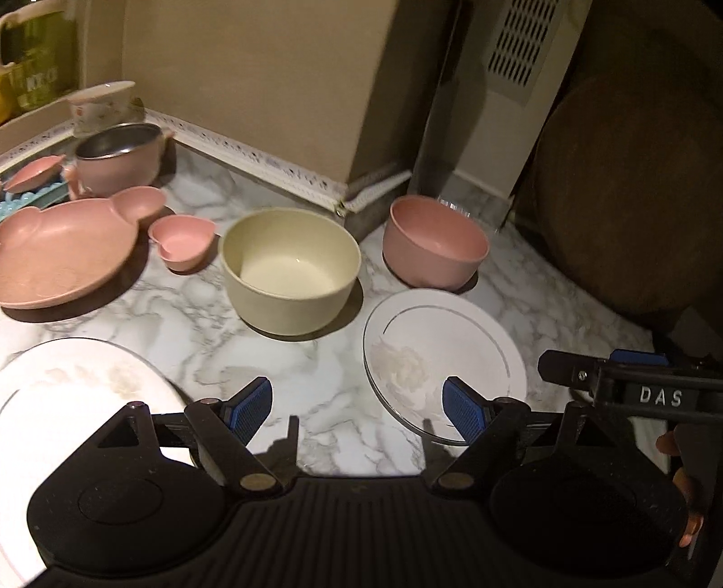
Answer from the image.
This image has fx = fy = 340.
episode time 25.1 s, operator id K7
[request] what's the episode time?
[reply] 25.1 s
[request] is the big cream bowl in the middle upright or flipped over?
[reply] It's upright, with its open side facing up.
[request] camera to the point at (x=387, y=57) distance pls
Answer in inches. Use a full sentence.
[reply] By my estimate, the point at (x=387, y=57) is 9.3 inches from the camera.
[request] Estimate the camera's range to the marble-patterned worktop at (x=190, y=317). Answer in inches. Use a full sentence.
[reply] Along the camera's viewing axis, the marble-patterned worktop at (x=190, y=317) is 10.4 inches out.
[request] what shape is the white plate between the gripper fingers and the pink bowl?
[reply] round
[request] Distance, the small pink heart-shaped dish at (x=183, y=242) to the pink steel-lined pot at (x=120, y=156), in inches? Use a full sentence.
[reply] From the small pink heart-shaped dish at (x=183, y=242) to the pink steel-lined pot at (x=120, y=156) it is 5.7 inches.
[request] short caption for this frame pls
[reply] Gripper over kitchenware on a counter
